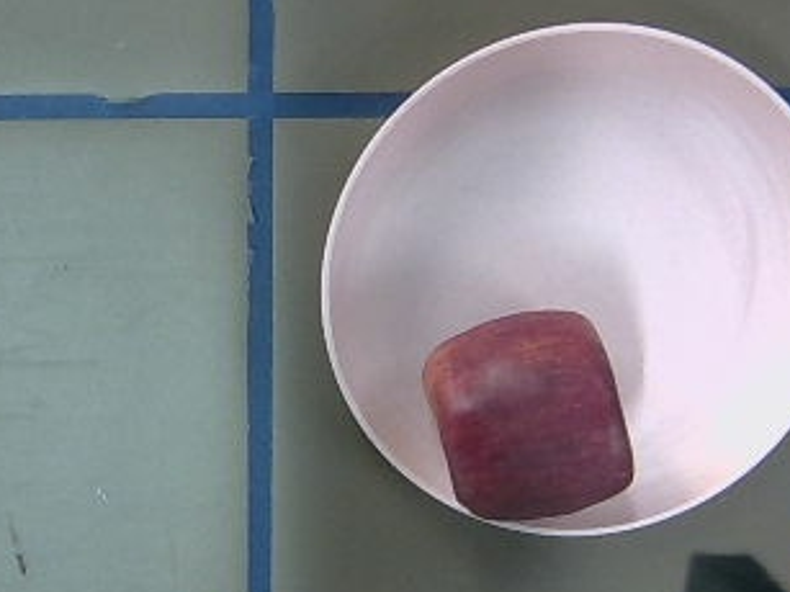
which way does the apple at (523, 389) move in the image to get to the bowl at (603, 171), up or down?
Up.
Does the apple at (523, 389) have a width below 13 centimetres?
Yes.
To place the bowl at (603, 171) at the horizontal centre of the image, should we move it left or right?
Left.
